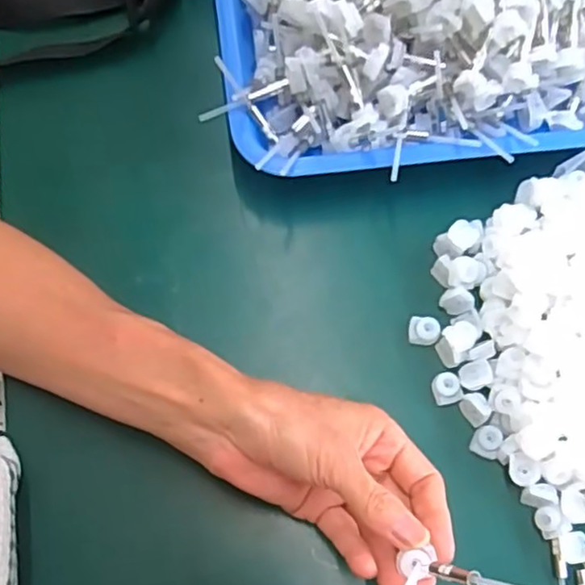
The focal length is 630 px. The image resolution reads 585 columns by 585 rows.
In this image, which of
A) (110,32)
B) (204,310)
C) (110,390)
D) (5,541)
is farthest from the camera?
(110,32)

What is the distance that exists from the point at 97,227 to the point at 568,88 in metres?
0.307

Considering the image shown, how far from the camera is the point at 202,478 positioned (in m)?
0.348

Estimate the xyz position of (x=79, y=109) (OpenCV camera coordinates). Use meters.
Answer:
(-0.139, -0.112, 0.456)

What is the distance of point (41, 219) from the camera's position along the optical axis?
0.422 meters

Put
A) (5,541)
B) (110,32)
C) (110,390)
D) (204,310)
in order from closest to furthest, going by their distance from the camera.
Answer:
(5,541) < (110,390) < (204,310) < (110,32)

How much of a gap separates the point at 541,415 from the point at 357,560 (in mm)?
134

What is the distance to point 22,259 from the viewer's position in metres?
0.344

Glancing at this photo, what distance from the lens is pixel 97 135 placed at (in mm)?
446

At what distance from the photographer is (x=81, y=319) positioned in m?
0.326

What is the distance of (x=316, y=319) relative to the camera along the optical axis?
0.387 m

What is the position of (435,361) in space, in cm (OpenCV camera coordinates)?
(8.7, 4.5, 37.2)

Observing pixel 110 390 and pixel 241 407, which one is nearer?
pixel 241 407

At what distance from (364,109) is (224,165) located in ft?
0.311

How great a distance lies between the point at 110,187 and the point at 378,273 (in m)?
0.180

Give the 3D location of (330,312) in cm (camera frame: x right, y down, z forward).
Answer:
(2.4, 1.7, 38.8)

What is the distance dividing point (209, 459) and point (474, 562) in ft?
0.547

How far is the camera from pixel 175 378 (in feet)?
1.009

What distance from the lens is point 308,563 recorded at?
32.4 cm

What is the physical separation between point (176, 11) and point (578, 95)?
26.8cm

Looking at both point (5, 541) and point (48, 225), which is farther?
point (48, 225)

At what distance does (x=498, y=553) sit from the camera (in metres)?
0.330
